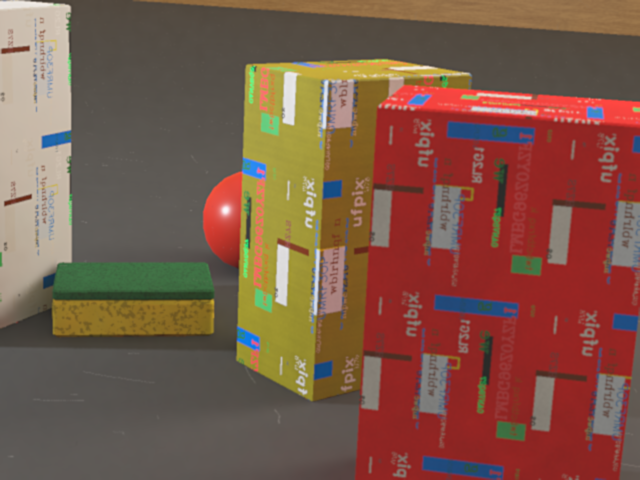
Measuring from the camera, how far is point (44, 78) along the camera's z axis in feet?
2.18

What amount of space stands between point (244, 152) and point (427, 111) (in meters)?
0.19

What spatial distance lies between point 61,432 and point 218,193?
10.71 inches

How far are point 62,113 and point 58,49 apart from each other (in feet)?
0.12

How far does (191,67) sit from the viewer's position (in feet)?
6.18

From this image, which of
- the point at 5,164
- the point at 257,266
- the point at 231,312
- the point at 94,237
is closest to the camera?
the point at 257,266

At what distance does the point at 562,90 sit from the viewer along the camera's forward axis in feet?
5.97

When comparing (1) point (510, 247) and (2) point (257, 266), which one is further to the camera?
(2) point (257, 266)

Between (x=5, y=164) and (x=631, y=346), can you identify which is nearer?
(x=631, y=346)

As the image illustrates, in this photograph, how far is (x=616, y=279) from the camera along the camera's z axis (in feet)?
1.40

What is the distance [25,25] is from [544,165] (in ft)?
1.10

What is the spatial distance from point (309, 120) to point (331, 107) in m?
0.01

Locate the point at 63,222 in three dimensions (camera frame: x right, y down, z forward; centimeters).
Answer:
(-14.8, -1.0, 69.8)

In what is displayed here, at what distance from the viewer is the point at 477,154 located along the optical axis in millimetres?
426

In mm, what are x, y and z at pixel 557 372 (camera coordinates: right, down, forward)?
(86, 48, 438)

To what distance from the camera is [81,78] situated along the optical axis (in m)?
1.70

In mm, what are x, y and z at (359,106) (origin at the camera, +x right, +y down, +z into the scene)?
(18, -62, 557)

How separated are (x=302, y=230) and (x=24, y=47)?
0.19 meters

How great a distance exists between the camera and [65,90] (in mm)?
681

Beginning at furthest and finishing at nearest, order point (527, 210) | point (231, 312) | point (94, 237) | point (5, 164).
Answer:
point (94, 237) → point (231, 312) → point (5, 164) → point (527, 210)

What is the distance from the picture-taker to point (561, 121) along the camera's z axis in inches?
16.42

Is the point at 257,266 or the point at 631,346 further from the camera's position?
the point at 257,266

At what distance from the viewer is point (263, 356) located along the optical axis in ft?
2.00
